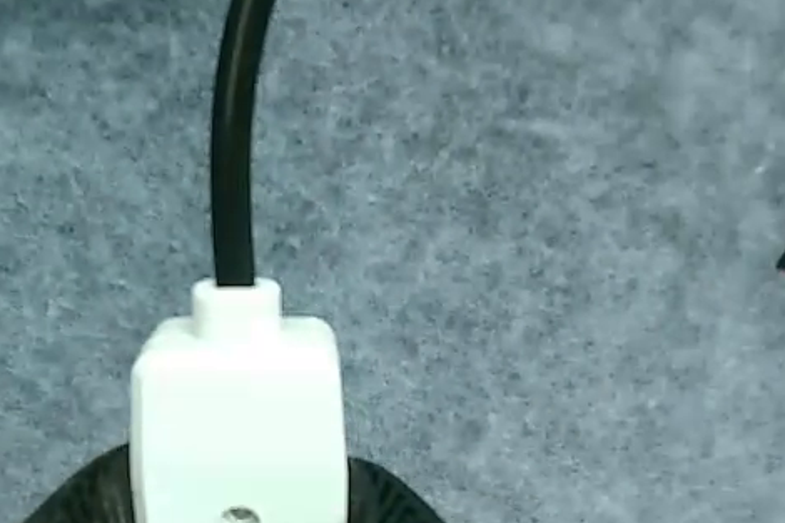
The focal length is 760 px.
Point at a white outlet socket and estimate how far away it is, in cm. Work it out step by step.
Location: (238, 445)
Opposite edges: (131, 467), (346, 467)
Span in the image = 346 − 131 = 215 px
Physical span ≈ 3.2 cm
Distance = focal length × physical span ÷ span in the image = 760 × 3.2 ÷ 215 = 11.3 cm
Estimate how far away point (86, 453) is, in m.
0.18
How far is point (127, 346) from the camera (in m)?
0.17
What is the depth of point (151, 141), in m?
0.16
